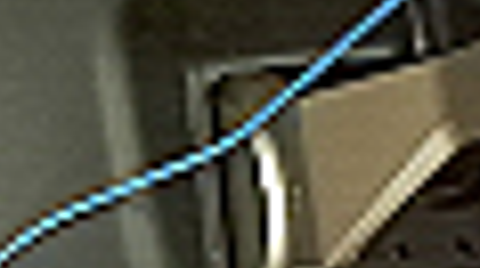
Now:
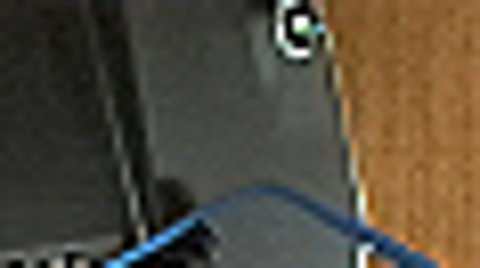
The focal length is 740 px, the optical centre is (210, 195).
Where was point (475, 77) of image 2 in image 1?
out of view
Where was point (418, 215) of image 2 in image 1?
out of view
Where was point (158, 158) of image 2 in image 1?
out of view
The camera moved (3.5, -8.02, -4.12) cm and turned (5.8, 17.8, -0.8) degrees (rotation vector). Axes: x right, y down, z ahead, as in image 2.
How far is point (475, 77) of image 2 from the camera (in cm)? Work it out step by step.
Match in image 1: out of view, so can't triangulate
Depth by eye ≈ 136.0 cm
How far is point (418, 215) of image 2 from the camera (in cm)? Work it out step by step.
Match in image 1: out of view, so can't triangulate
Depth by eye ≈ 122.7 cm
